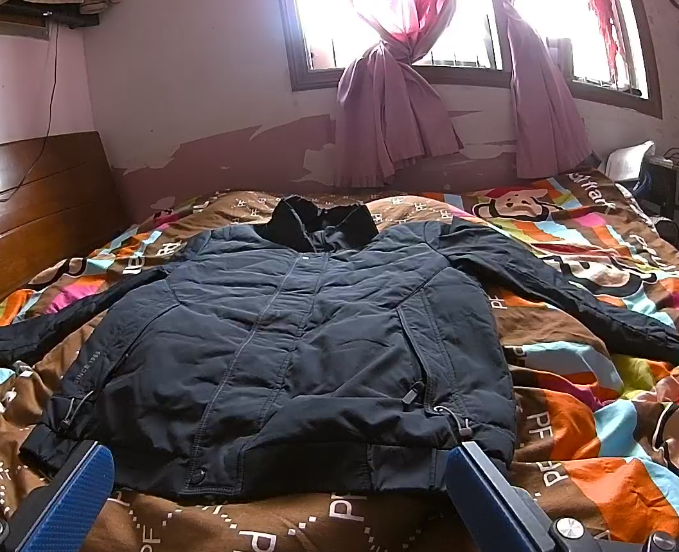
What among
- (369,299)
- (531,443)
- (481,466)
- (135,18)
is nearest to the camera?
(481,466)

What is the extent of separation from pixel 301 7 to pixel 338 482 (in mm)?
1651

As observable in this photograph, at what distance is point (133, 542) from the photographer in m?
0.23

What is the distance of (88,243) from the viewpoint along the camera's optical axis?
128.9 centimetres

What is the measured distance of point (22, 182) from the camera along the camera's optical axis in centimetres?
95.4

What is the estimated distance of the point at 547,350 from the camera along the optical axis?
16.61 inches

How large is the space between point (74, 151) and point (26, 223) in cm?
43.1

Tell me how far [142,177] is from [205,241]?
1.06 meters

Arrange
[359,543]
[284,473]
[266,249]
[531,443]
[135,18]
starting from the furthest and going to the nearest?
[135,18], [266,249], [531,443], [284,473], [359,543]

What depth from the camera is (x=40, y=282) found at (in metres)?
0.83

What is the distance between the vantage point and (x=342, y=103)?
4.551 feet

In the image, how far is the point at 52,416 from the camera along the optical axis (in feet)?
1.07

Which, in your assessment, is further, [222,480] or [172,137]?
[172,137]

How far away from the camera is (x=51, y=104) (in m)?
1.16

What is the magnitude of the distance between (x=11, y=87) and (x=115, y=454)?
4.716 ft

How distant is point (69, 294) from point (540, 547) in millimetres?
935

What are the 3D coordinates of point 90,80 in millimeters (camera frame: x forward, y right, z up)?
(1404, -1086, 961)

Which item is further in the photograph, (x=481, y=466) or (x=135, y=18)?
(x=135, y=18)

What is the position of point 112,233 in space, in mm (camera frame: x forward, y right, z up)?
(1465, -937, 206)

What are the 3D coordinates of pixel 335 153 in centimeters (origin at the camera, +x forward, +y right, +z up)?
(147.8, -0.4, 47.3)

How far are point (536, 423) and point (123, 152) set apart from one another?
5.887 ft

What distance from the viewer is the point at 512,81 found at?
4.507 ft

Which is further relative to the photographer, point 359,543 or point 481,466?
point 359,543
